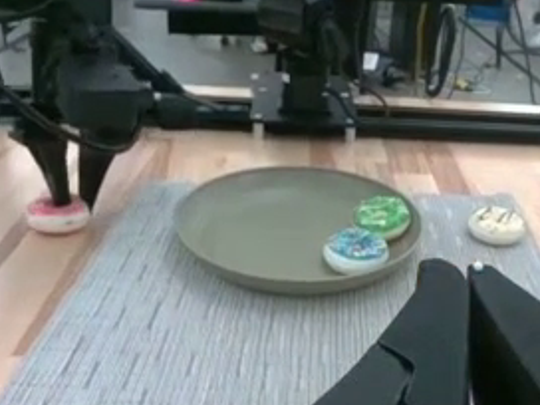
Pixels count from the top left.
Depth-wise, of the surface at (354, 102) and the surface at (135, 400), the nearer is the surface at (135, 400).
The z-distance from the camera to the surface at (108, 304) is 46.2 centimeters.
Seen from the camera, the surface at (415, 245) lies at a depth of 49.7 centimeters.
